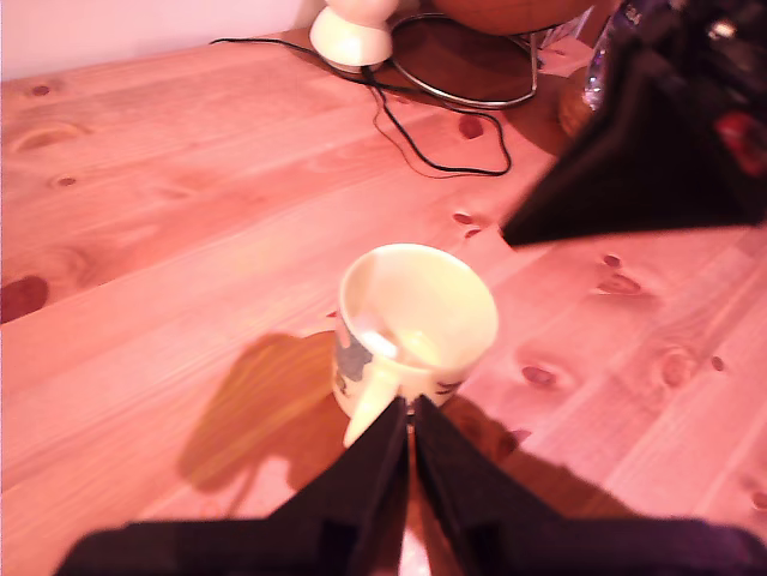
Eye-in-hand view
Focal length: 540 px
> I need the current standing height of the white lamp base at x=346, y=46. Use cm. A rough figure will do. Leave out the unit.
4
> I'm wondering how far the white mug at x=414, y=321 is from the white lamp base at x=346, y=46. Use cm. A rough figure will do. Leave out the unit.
33
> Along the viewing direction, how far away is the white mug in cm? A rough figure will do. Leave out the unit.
34
